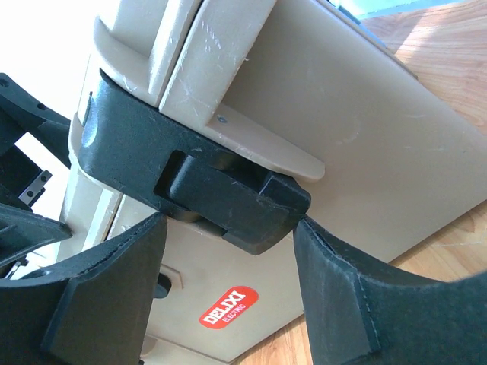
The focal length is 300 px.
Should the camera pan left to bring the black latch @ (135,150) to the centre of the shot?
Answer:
yes
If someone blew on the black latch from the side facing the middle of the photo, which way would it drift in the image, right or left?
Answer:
left
